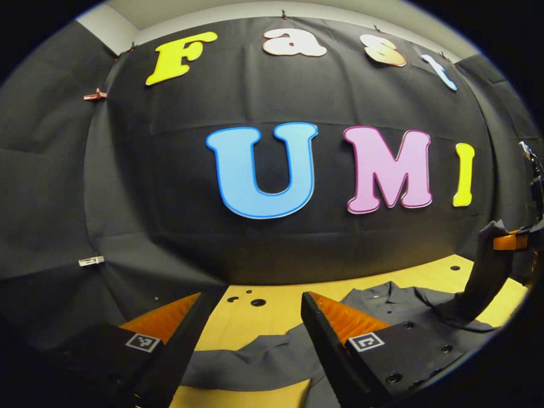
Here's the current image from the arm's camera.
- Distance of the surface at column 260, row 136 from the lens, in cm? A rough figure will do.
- 56 cm
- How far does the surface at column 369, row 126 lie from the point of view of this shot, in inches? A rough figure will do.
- 22 in
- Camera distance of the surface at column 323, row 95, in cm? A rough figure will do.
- 54 cm
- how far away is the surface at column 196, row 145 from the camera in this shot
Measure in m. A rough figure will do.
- 0.56 m
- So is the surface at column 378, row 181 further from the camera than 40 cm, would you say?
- yes
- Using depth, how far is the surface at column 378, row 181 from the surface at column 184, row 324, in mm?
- 650 mm
